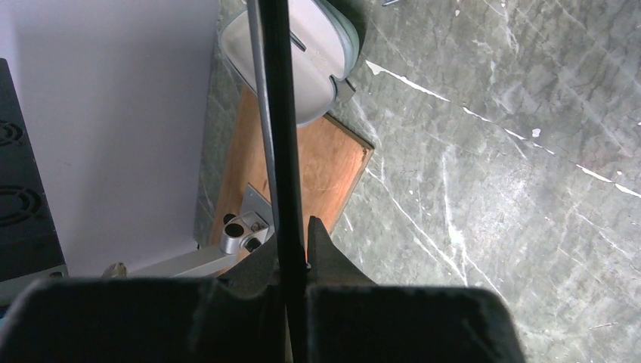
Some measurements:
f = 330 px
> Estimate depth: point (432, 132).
About 32.0 cm from the camera.
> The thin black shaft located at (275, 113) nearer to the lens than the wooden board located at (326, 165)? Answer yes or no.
Yes
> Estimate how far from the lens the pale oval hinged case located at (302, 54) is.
38.9 cm.
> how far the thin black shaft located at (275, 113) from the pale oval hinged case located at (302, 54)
Roughly 34.0 cm.
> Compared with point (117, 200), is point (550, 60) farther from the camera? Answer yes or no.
No
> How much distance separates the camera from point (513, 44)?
Roughly 25.8 cm from the viewpoint.
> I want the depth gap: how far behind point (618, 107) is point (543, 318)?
Point (543, 318) sits 6.8 cm further back.
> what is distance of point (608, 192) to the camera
Around 24.3 cm.
